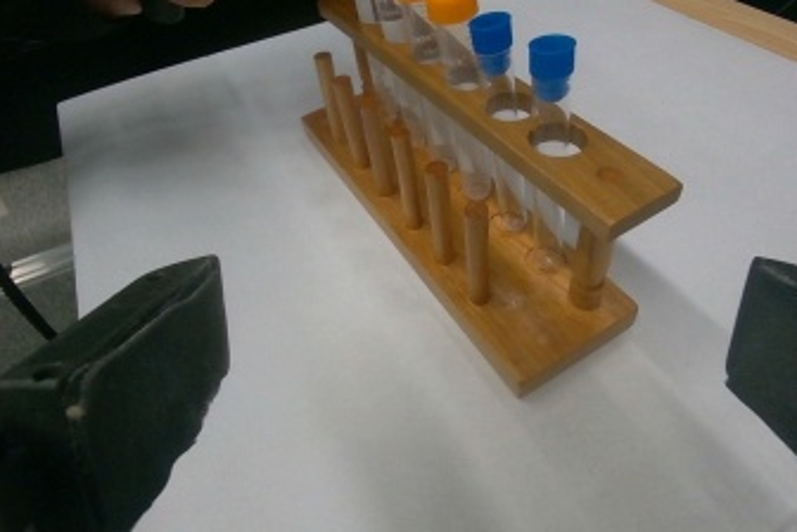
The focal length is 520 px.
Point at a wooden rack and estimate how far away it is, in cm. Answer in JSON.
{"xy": [537, 317], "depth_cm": 22.8}
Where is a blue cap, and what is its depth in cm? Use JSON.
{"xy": [551, 48], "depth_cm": 17.7}
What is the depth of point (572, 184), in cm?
18.2
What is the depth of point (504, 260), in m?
0.253
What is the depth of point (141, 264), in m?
0.291
